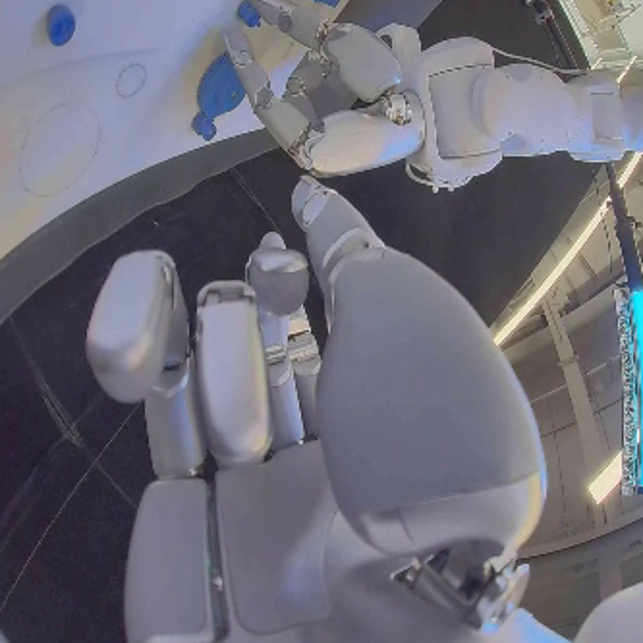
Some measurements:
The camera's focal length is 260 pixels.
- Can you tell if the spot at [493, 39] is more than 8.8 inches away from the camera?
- Yep.
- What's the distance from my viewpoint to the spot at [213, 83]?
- Roughly 7.2 inches.
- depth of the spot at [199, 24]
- Roughly 5.1 inches.
